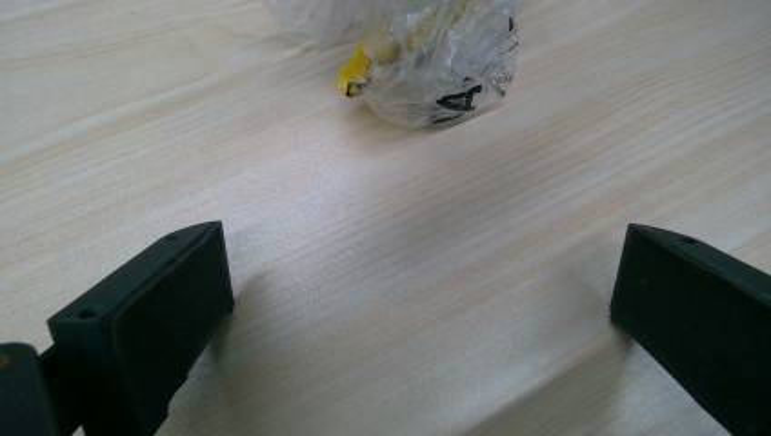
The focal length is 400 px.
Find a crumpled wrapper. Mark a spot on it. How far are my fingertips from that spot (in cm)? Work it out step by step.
Where the fingertips would meet: at (419, 244), depth ≈ 11.4 cm
Crumpled wrapper: at (428, 55), depth ≈ 10.2 cm
Ahead = object depth - fingertip depth = 10.2 - 11.4 = -1.2 cm
Right of the fingertips ≈ 0.1 cm
Down from the fingertips ≈ -5.0 cm
Straight-line distance = √(ahead² + right² + down²) = √((-1.2)² + 0.1² + (-5.0)²) = 5.1 cm
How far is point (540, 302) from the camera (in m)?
0.10
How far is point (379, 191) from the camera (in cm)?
11.0
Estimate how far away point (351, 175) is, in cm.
11.3
